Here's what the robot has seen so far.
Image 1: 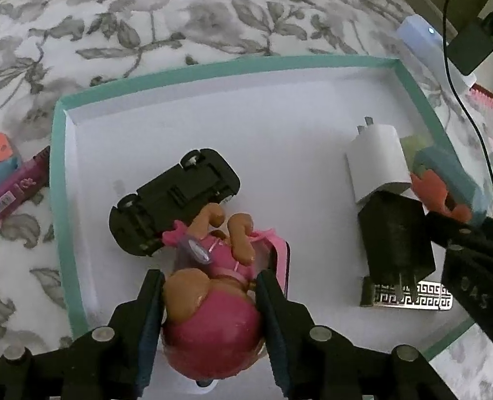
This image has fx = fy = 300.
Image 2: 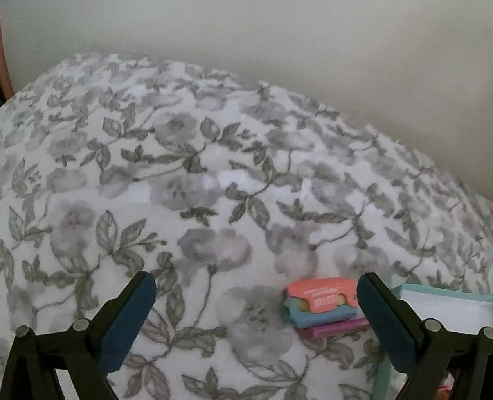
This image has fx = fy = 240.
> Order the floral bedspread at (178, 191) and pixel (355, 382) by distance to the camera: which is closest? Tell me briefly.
Pixel (355, 382), I think.
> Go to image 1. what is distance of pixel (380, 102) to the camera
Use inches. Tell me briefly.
9.8 inches or so.
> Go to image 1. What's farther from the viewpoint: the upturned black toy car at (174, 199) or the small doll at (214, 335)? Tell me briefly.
It's the upturned black toy car.
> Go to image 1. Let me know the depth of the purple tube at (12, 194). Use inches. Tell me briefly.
I'd estimate 6.2 inches.
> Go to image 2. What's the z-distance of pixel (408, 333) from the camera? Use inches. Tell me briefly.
2.3 inches, roughly.
